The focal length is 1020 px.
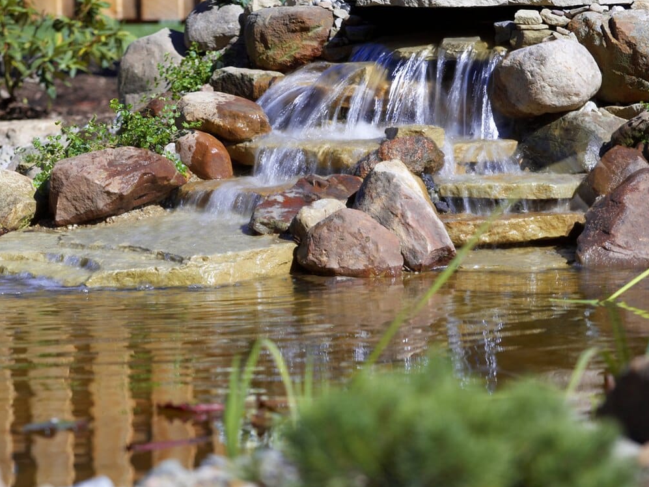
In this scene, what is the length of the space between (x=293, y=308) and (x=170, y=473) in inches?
98.8

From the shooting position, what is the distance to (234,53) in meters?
10.3

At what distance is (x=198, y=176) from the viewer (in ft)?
27.0

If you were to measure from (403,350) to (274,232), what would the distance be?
8.52 feet

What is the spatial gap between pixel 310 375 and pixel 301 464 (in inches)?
30.0

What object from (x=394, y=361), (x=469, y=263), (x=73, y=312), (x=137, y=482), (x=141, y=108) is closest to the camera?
(x=137, y=482)

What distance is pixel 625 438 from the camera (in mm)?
2806

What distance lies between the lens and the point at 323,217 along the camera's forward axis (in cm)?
658

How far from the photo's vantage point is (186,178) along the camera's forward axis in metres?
7.91

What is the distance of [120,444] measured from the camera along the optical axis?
10.3 ft

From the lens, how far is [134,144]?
326 inches

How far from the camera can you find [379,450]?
216cm

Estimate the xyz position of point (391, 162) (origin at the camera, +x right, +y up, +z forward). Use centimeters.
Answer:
(45, 54, 680)

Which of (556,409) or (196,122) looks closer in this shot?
(556,409)

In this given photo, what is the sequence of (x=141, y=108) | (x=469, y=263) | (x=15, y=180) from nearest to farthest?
(x=469, y=263) → (x=15, y=180) → (x=141, y=108)

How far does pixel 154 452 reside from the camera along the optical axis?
306cm

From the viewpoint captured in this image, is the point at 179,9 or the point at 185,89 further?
the point at 179,9

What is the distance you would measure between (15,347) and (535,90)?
4784mm

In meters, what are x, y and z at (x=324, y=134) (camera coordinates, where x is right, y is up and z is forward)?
(0.00, 0.92, 8.57)

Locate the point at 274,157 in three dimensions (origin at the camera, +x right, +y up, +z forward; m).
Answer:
(-0.40, 0.69, 8.11)

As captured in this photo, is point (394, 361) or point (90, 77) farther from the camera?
point (90, 77)

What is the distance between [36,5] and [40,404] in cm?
1210

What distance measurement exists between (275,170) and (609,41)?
2810 millimetres
